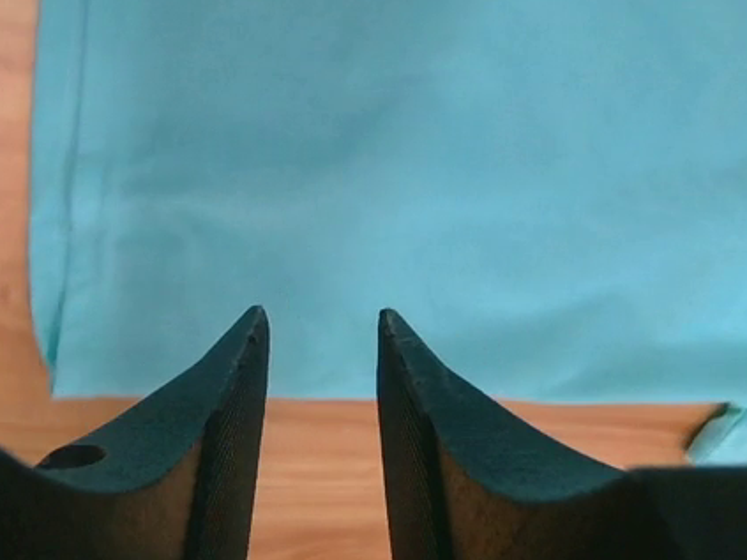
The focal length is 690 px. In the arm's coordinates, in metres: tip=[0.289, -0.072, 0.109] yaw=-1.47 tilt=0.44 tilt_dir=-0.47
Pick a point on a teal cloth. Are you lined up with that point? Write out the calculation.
Teal cloth: pixel (513, 73)
Spot straight below the gripper: (250, 154)
Error right in the image ~ 0.095 m
Error up in the image ~ 0.023 m
Image right, in the arm's axes = (cos(yaw), sin(yaw)) = (cos(-1.47), sin(-1.47)) = (0.101, -0.995)
Image up, in the arm's axes = (-sin(yaw), cos(yaw)) = (0.995, 0.101)
Move = error right * image right + error up * image up = 0.095 * (0.101, -0.995) + 0.023 * (0.995, 0.101) = (0.032, -0.092) m
Goal = tip + move = (0.289, -0.072) + (0.032, -0.092) = (0.321, -0.164) m
Distance to move = sqrt(0.032**2 + (-0.092)**2) = 0.097 m
Lined up (within 0.02 m)? 0.097 >= 0.02, so no
